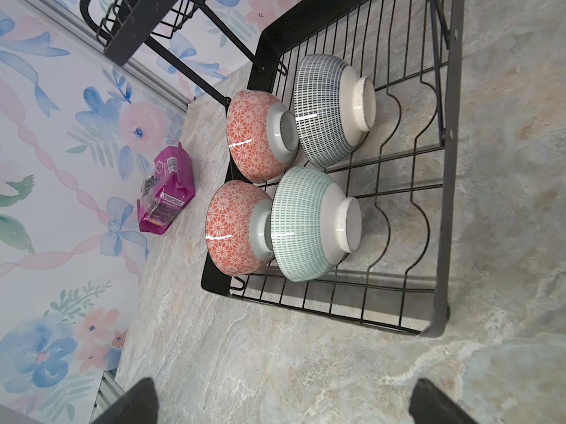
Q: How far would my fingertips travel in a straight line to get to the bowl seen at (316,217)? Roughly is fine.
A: approximately 16 centimeters
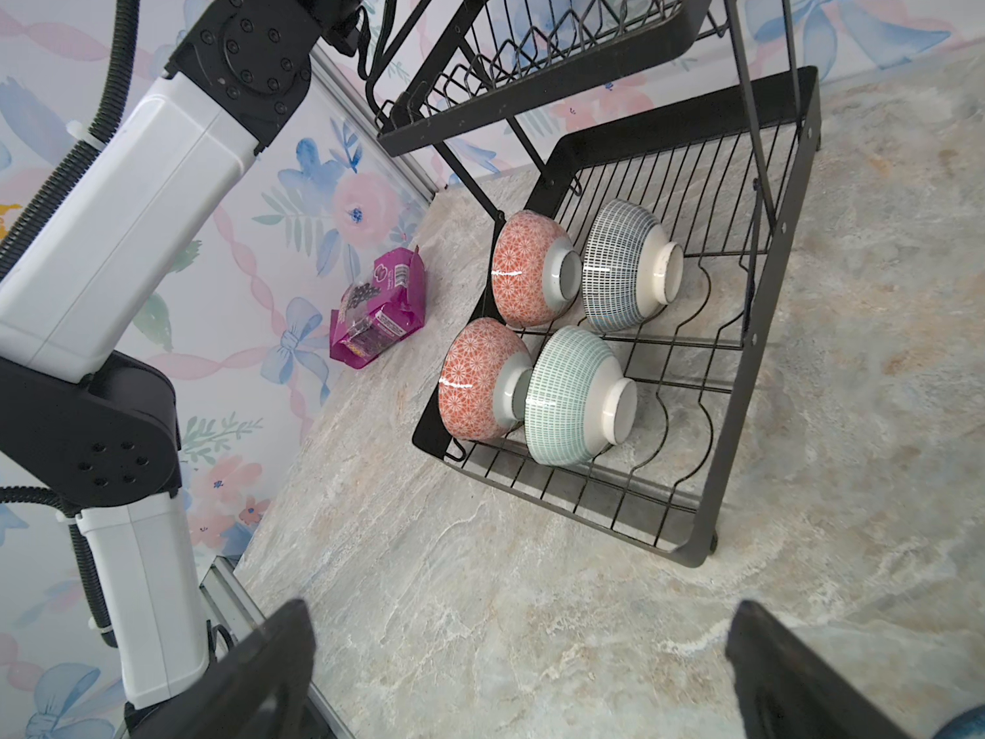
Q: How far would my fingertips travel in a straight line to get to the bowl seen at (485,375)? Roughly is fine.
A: approximately 30 centimeters
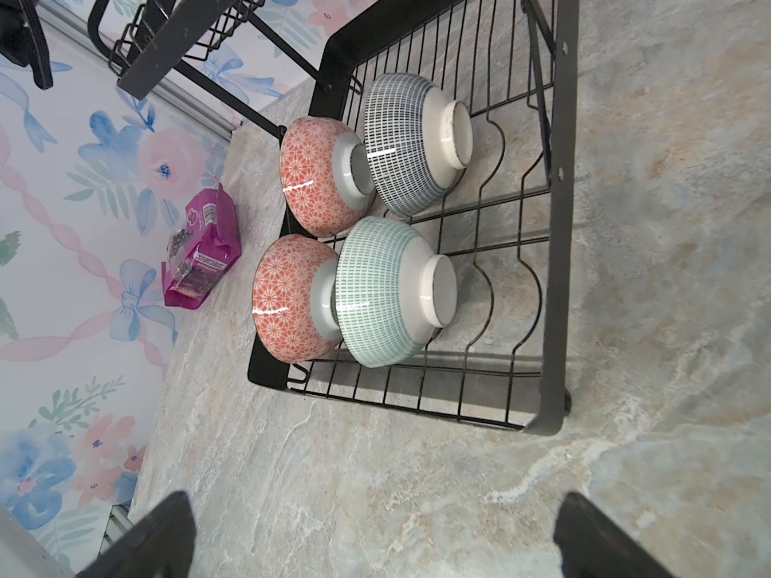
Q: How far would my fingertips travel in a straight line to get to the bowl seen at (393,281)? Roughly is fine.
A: approximately 18 centimeters
